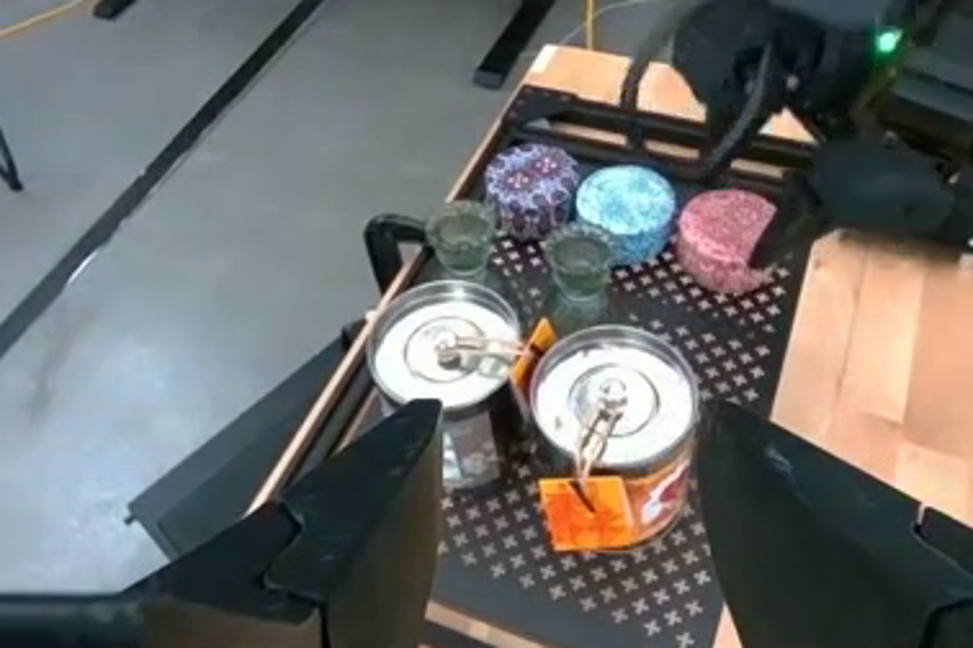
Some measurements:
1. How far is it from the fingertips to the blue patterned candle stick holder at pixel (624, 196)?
Approx. 432 mm
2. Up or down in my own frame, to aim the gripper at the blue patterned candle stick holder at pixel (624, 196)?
Down
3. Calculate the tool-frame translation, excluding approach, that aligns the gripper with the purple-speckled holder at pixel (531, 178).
Right: 14 mm and down: 61 mm
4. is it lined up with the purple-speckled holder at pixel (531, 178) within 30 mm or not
No
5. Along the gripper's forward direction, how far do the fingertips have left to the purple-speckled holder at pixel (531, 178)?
Approx. 440 mm
